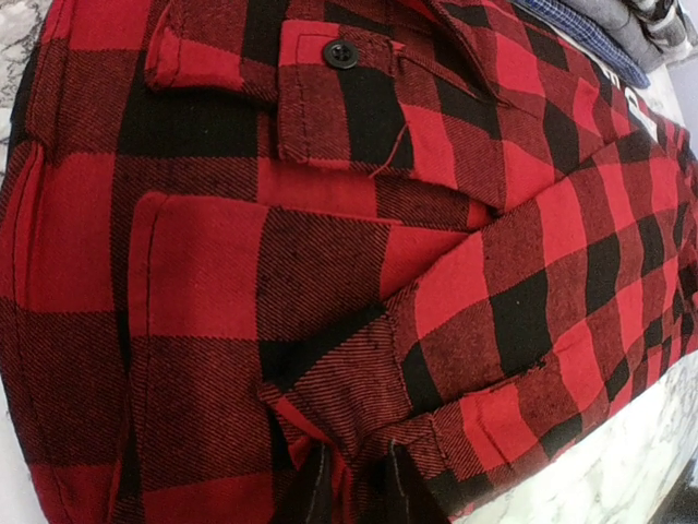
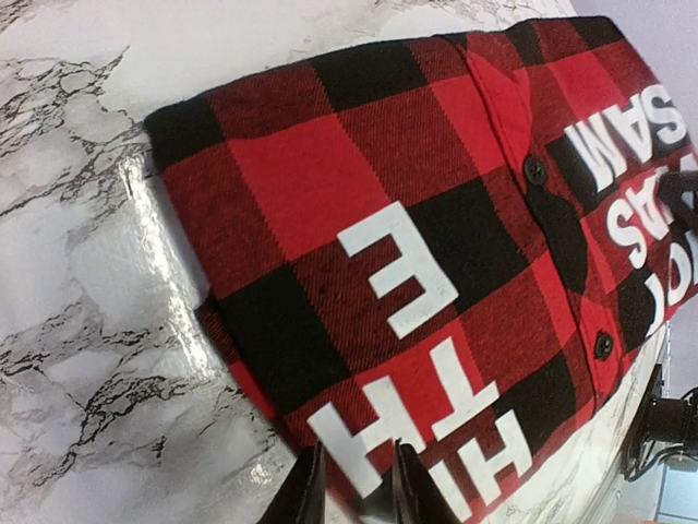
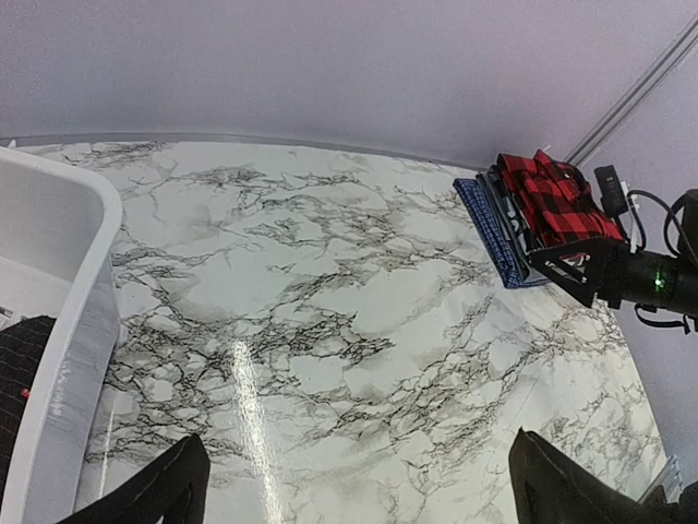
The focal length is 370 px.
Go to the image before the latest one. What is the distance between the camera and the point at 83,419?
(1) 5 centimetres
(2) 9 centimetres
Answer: 2
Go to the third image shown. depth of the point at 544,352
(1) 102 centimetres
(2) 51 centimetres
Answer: 2
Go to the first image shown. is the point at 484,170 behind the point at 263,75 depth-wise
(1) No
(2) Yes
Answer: 2
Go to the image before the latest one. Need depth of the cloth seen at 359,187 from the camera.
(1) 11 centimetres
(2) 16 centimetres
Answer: 1
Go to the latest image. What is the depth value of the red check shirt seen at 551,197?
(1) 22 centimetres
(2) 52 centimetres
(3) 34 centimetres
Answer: 2
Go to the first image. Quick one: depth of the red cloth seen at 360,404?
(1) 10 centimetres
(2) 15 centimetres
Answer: 1
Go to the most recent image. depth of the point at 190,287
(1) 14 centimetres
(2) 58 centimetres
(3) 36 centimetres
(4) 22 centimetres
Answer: 3
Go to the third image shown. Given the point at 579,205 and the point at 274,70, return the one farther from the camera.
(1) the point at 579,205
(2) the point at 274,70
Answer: 1
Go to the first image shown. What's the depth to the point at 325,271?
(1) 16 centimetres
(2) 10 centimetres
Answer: 2
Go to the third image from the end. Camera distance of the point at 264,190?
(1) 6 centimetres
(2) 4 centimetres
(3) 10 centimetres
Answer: 3
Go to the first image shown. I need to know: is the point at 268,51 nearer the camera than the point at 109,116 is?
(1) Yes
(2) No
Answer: 2
